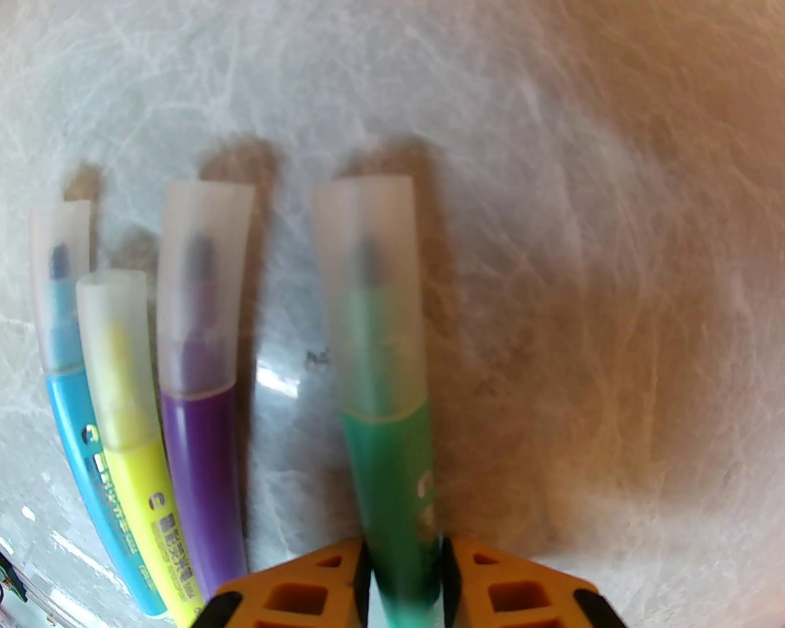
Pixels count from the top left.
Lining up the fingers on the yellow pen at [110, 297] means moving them 0.056 m to the left and 0.063 m up.
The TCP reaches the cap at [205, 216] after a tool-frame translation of 0.033 m to the left, 0.075 m up and 0.003 m forward.
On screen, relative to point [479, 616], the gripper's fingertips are higher.
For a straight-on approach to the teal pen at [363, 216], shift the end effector 0.007 m to the left and 0.074 m up.
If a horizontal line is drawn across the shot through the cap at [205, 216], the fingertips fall below it.
